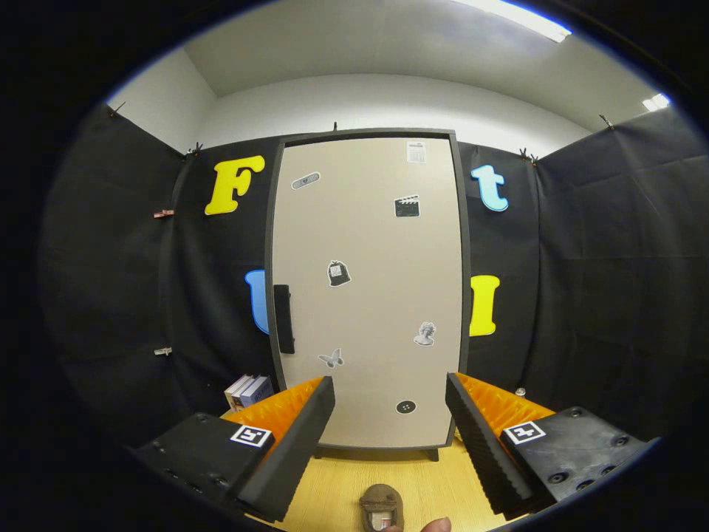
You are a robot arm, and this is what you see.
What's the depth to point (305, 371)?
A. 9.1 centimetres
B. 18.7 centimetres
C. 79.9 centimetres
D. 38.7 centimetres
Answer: D
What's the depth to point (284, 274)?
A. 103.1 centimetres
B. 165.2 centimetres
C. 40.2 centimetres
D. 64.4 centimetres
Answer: C
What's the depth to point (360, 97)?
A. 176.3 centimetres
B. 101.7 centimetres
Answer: B
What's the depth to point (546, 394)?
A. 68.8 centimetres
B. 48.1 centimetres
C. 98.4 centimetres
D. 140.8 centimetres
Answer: A
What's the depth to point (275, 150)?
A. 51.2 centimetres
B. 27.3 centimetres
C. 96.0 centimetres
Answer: C
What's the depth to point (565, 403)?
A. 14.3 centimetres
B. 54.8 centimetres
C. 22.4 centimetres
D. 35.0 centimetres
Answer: B
